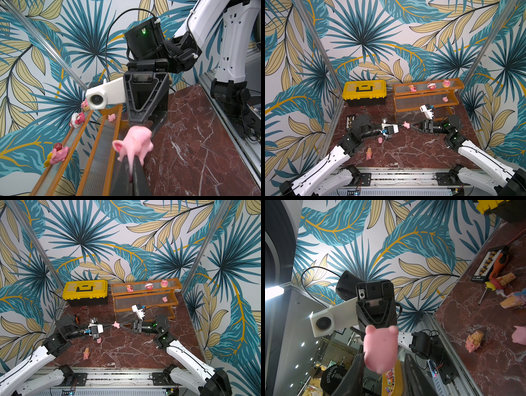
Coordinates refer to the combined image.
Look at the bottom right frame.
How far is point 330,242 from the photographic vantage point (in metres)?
0.616

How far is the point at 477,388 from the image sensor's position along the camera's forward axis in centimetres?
35.6

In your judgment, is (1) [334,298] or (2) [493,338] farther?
(1) [334,298]

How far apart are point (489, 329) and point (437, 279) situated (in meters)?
0.385

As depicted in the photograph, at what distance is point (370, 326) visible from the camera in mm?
108

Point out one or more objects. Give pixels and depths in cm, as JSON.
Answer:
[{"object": "black bit case", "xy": [483, 264], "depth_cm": 51.2}, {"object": "orange screwdriver", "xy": [498, 266], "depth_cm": 44.2}, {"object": "piglet", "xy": [381, 349], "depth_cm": 9.6}]

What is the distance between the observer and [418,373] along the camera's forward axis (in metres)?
0.073

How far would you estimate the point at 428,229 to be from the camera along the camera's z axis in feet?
2.041

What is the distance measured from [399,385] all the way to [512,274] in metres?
0.674

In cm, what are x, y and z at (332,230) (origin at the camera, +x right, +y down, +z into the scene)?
(-36.9, -36.4, 59.6)

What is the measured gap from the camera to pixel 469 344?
397 mm

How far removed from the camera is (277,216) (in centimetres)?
163.8

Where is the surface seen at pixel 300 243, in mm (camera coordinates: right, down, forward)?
(-586, -315, 609)

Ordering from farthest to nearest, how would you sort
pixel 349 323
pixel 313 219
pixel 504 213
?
1. pixel 313 219
2. pixel 504 213
3. pixel 349 323

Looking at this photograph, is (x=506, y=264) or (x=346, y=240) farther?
(x=346, y=240)

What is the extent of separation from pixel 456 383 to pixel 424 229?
2.179 feet

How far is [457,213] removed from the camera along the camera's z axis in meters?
0.604

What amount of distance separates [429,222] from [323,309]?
0.664 metres
